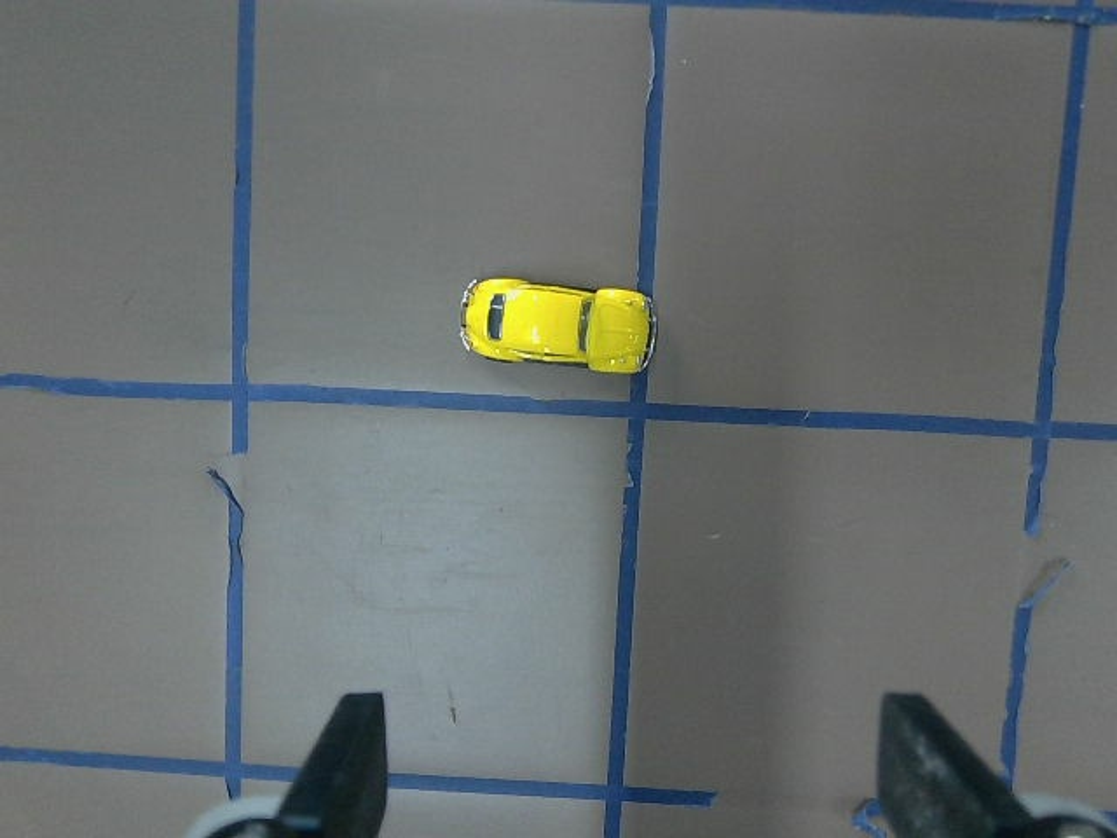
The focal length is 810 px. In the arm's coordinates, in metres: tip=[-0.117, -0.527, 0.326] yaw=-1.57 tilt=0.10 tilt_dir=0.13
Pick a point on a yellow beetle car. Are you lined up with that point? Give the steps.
Yellow beetle car: pixel (513, 318)
Spot straight below the gripper: (596, 511)
Gap right in the image ≈ -0.044 m
Gap up in the image ≈ 0.112 m
Image right, in the arm's axes = (cos(yaw), sin(yaw)) = (cos(-1.57), sin(-1.57)) = (0.001, -1.000)
Image up, in the arm's axes = (-sin(yaw), cos(yaw)) = (1.000, 0.001)
Move = gap right · image right + gap up · image up = -0.044 · (0.001, -1.000) + 0.112 · (1.000, 0.001) = (0.112, 0.044) m
New position = tip + move = (-0.117, -0.527) + (0.112, 0.044) = (-0.005, -0.483) m
Distance to move = √(0.112² + 0.044²) = 0.120 m
Lined up (within 0.02 m)? 0.120 ≥ 0.02, so no
